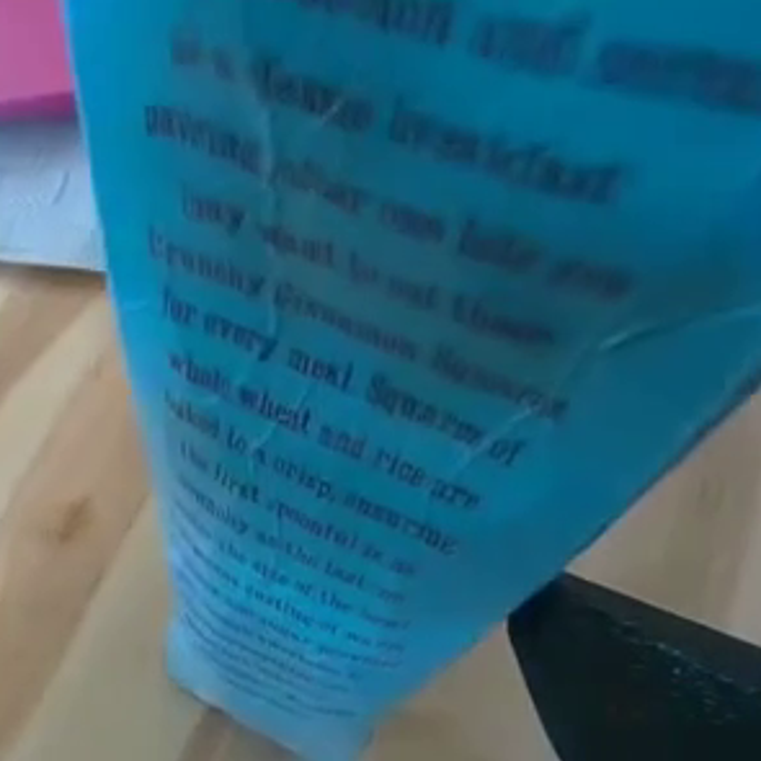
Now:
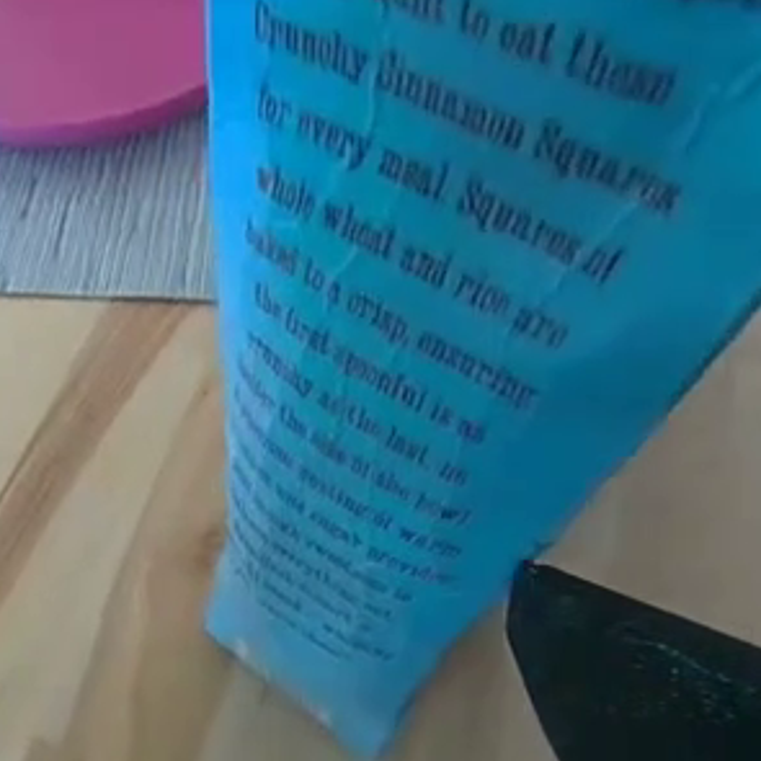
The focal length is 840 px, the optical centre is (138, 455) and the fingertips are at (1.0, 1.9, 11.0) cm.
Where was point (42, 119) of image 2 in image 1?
out of view
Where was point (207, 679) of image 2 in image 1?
[50, 644]
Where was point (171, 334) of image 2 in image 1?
[74, 318]
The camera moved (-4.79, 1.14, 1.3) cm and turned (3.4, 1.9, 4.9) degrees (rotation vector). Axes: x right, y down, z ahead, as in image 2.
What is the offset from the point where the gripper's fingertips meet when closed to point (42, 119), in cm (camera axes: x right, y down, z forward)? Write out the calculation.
In image 1: out of view, so can't triangulate
Depth by eye ~ 32.0 cm
Right of the camera = (x - centre x) * depth / focal length = (42 - 138) * 32.0 / 840 = -3.7 cm
Down from the camera = (y - centre y) * depth / focal length = (119 - 455) * 32.0 / 840 = -12.8 cm
Offset = (right, down, depth) - fingertips = (-3.7, -12.8, 32.0) - (1.0, 1.9, 11.0) = (-4.7, -14.7, 21.0) cm
If I closed now, would that point be between the fingertips? no
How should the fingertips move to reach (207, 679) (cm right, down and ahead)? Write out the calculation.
In image 1: (50, 644)
Lens distortion: small
Corrected for the turn = (50, 644) rotated by (-3.4, -1.9, -4.9) degrees = (39, 706)
Disparity in x = 39 - 207 = -168 px
Pixels from centre = 39 - 138 = -99 px
Depth = (focal length * move right - pixels from centre * move ahead) / disparity = (840 * (-4.79) - (-99) * 1.3) / (-168) = (-4023.6 - (-128.7)) / (-168) = -3894.9 / (-168) = 23.2 cm
Right of the camera = (x - centre x) * depth / focal length = (207 - 138) * 23.2 / 840 = 1.9 cm
Down from the camera = (y - centre y) * depth / focal length = (679 - 455) * 23.2 / 840 = 6.2 cm
Offset = (right, down, depth) - fingertips = (1.9, 6.2, 23.2) - (1.0, 1.9, 11.0) = (0.9, 4.3, 12.2) cm
If I closed now, would that point be between the fingertips? no
